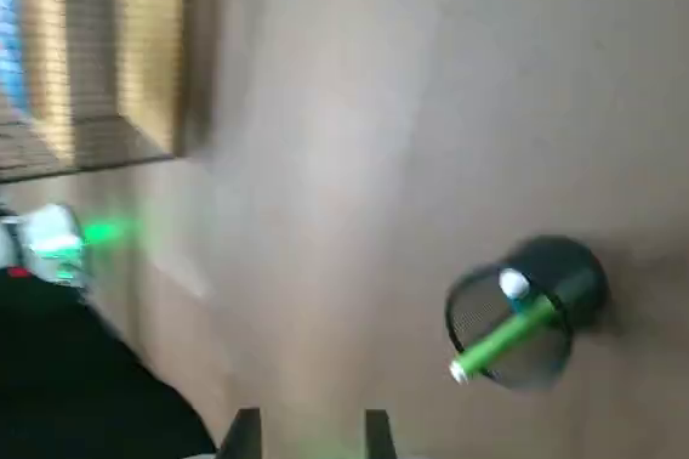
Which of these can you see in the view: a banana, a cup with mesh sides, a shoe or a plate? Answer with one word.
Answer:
Cup
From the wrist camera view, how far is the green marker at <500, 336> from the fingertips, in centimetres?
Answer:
20.3
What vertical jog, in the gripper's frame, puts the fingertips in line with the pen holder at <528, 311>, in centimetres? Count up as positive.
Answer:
+0.8
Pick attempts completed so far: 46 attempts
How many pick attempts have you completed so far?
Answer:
I have completed 46 pick attempts so far.
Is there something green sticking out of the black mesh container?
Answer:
Yes, there is.
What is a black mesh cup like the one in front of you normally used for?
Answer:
Holding pens and markers
